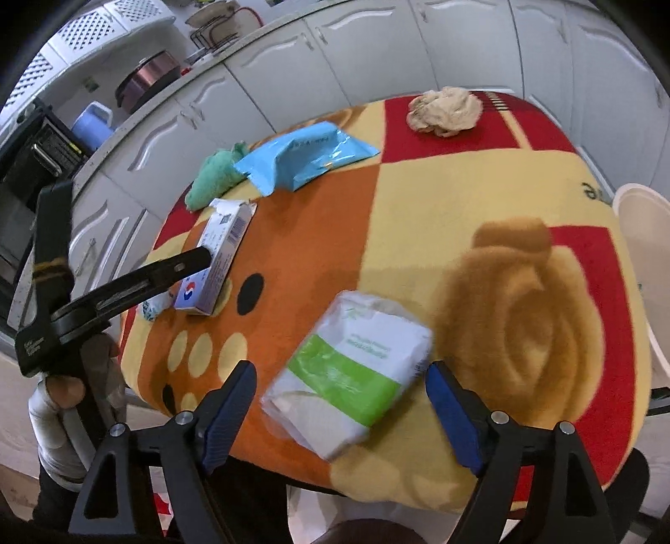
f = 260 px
| front-most of the surface at 256,169, the surface at 387,122 | The surface at 256,169 |
| the surface at 327,389 depth estimate | 4 inches |
| the surface at 273,412 z distance from camera | 5 inches |
| the surface at 328,465 camera distance | 5 inches |
| the surface at 447,175/the surface at 475,349 farther from lens | The surface at 447,175 |
| range the surface at 475,349 to the surface at 447,175 | 5 inches |
